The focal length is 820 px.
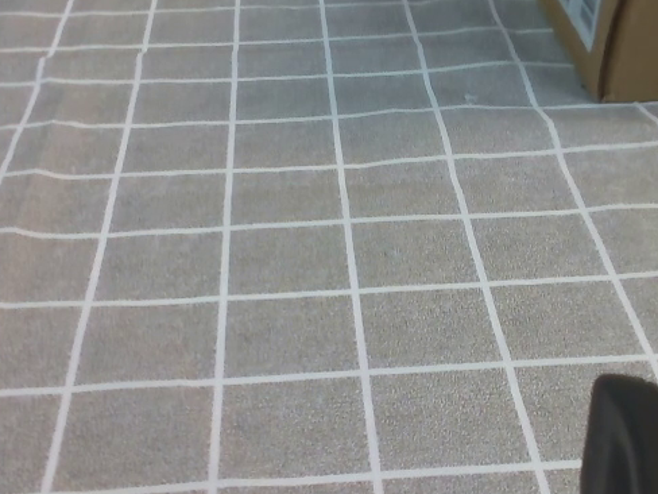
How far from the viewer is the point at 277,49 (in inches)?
17.51

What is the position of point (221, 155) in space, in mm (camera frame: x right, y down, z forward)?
(-49, -41, 373)

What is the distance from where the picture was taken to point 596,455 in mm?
105

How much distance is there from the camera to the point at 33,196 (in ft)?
1.163

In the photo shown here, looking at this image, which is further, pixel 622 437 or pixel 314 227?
pixel 314 227

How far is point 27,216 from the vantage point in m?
0.344

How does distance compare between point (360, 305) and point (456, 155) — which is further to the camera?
point (456, 155)

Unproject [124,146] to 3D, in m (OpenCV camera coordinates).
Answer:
(-0.094, -0.046, 0.382)

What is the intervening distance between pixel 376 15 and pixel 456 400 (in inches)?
10.76

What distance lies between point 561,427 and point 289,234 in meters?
0.132

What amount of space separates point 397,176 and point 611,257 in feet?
0.316

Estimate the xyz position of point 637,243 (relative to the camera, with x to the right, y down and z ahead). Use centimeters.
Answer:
(12.1, -0.1, 32.1)

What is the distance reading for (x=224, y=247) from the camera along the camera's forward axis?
32.6cm

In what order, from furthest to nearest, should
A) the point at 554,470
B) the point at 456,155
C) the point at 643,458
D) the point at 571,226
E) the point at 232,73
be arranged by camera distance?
the point at 232,73, the point at 456,155, the point at 571,226, the point at 554,470, the point at 643,458

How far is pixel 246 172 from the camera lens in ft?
1.191

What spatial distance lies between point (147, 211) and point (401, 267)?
0.111m

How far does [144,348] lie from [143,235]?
62 mm

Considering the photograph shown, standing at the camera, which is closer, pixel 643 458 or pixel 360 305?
pixel 643 458

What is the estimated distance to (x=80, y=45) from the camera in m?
0.455

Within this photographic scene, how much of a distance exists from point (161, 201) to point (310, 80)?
0.114 meters

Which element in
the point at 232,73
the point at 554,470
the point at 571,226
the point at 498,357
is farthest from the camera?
the point at 232,73

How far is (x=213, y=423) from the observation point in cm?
26.3

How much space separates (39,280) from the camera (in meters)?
0.315
